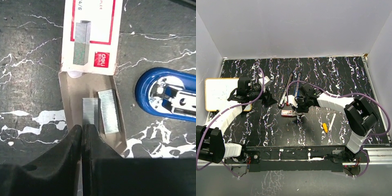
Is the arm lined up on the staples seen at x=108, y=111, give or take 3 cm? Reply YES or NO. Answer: YES
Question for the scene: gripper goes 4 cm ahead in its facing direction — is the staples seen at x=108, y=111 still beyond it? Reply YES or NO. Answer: NO
